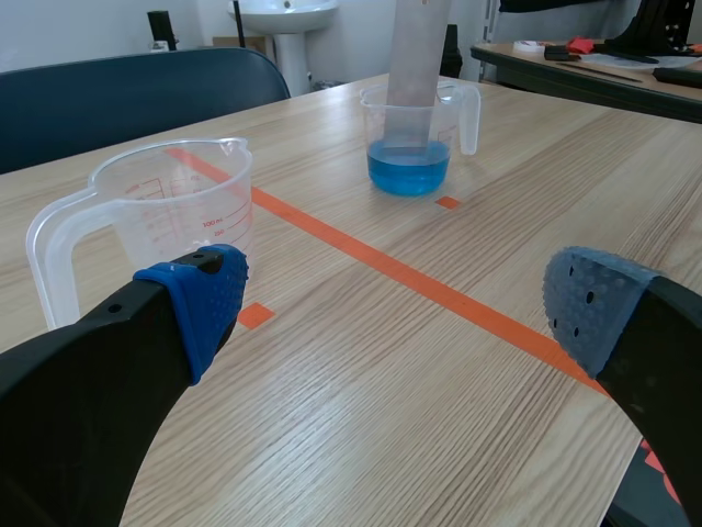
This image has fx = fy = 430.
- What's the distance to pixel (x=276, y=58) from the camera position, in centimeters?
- 242.5 cm
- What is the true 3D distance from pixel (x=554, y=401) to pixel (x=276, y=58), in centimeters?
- 259.9 cm
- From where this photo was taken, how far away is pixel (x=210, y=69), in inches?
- 26.6 in
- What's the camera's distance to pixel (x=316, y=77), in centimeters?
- 255.1 cm
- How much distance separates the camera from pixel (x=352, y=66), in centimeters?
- 244.2 cm
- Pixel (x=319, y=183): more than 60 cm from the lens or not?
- no
